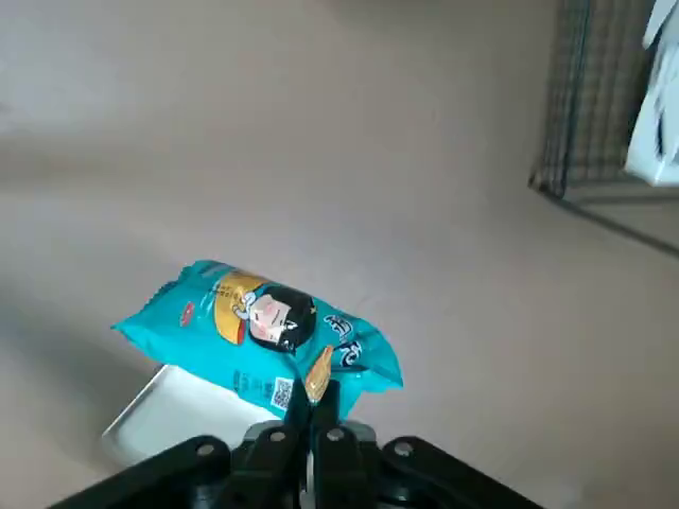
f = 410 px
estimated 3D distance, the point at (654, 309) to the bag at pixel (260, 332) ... 17.2 inches
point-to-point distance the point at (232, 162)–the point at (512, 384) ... 15.3 inches
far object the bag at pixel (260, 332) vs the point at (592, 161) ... the point at (592, 161)
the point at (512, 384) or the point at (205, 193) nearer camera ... the point at (205, 193)
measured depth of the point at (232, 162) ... 15.3 inches
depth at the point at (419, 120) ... 14.1 inches
